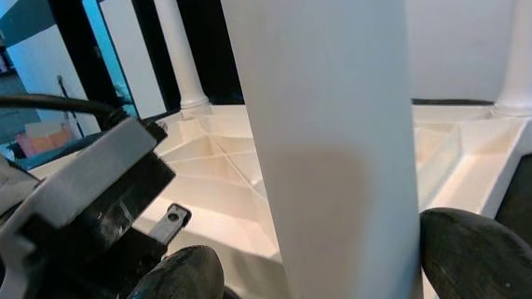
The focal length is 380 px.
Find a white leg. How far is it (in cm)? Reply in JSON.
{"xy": [321, 46], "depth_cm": 7.0}
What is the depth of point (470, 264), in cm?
7.2
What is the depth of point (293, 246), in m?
0.087
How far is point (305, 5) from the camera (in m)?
0.067
